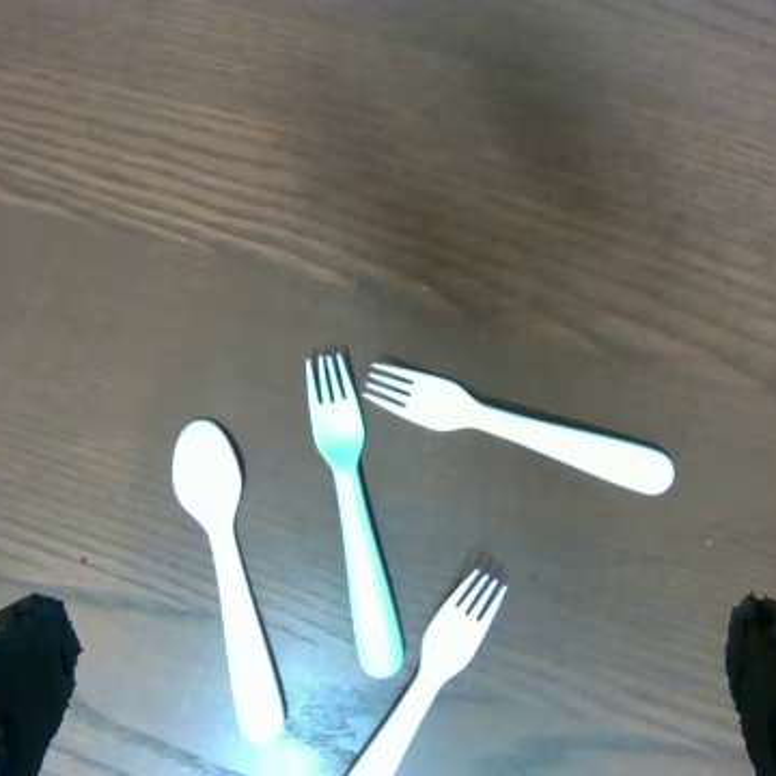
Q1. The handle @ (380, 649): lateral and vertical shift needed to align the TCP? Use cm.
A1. 0.6 centimetres to the left, then 19.2 centimetres down

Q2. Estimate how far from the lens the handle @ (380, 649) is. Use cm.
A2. about 34.1 centimetres

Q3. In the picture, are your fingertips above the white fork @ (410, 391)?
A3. no

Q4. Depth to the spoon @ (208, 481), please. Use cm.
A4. about 35.5 centimetres

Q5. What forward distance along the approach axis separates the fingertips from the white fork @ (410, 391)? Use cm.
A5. about 25.3 centimetres

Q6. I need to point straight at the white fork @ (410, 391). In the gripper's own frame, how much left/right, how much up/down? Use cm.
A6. 0.9 centimetres to the right, then 8.8 centimetres down

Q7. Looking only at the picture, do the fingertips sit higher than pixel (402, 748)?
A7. yes

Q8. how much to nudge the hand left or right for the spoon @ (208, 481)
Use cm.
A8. 9.4 centimetres to the left

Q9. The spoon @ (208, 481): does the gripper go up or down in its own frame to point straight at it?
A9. down

